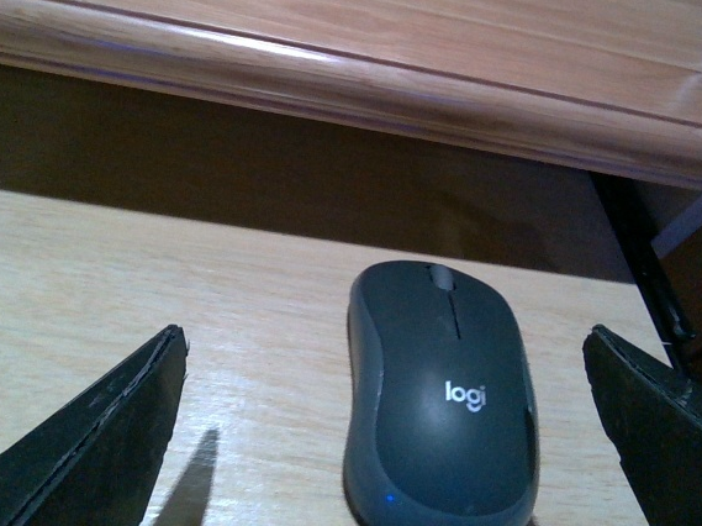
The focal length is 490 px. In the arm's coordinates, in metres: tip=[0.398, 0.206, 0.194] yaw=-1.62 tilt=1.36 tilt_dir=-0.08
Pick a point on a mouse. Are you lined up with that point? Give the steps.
Mouse: pixel (443, 396)
Spot straight below the gripper: (342, 448)
Offset right in the picture ≈ 0.024 m
Offset up in the picture ≈ 0.007 m
Picture right, in the arm's axes = (cos(yaw), sin(yaw)) = (cos(-1.62), sin(-1.62)) = (-0.049, -0.999)
Picture up, in the arm's axes = (-sin(yaw), cos(yaw)) = (0.999, -0.049)
Move = offset right · picture right + offset up · picture up = 0.024 · (-0.049, -0.999) + 0.007 · (0.999, -0.049) = (0.006, -0.024) m
Target = tip + move = (0.398, 0.206) + (0.006, -0.024) = (0.404, 0.182) m
Distance to move = √(0.006² + (-0.024)²) = 0.025 m
Lined up (within 0.02 m)? 0.025 ≥ 0.02, so no
